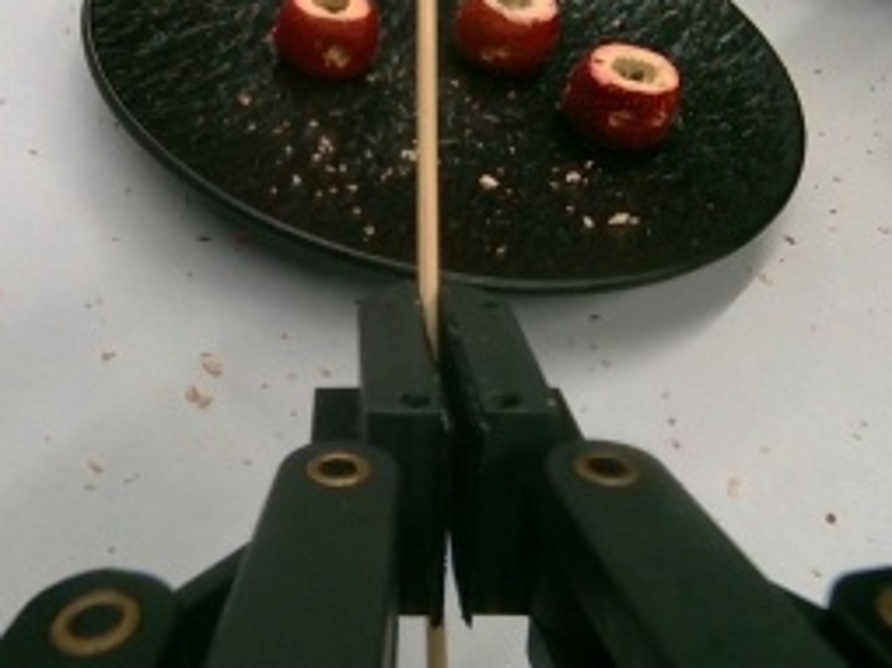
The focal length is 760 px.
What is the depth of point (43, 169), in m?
0.196
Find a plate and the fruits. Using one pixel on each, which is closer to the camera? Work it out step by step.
Plate: pixel (187, 148), depth ≈ 17.6 cm
Fruits: pixel (330, 29), depth ≈ 20.9 cm
Compare the depths: 17.6 < 20.9
Answer: plate
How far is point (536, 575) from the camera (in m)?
0.075
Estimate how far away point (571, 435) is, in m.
0.078
